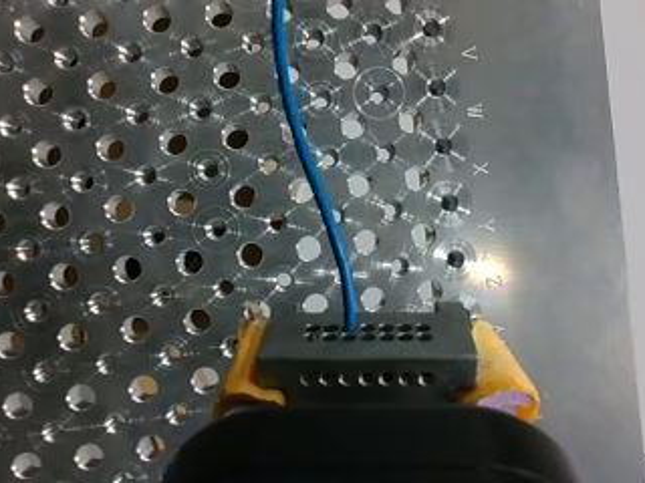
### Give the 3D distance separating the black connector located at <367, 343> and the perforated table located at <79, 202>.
5.1 in

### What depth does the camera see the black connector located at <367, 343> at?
4.5 in

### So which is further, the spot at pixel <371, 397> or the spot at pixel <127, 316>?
the spot at pixel <127, 316>

